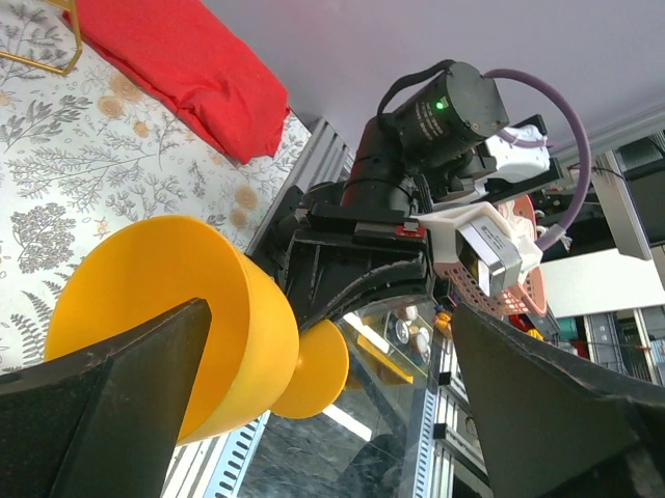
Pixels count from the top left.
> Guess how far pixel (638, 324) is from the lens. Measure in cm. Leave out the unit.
317.2
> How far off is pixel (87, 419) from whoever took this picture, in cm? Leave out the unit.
7.6
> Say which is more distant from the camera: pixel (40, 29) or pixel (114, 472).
pixel (40, 29)
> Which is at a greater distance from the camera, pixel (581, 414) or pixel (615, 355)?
pixel (615, 355)
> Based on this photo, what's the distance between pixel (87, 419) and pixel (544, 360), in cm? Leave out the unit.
9.4
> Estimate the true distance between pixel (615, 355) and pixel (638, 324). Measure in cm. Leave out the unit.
30.4
